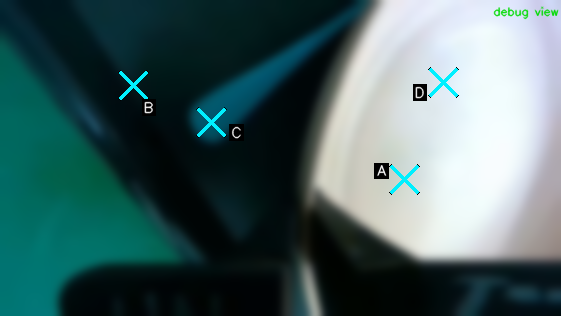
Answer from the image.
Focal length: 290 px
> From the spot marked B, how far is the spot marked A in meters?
That's roughly 0.129 metres.
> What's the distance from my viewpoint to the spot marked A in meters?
0.134 metres or so.
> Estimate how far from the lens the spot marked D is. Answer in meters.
About 0.127 metres.
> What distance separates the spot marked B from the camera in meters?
I'd estimate 0.122 metres.
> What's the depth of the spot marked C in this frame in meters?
Roughly 0.137 metres.
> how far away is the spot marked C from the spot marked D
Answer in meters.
About 0.108 metres.
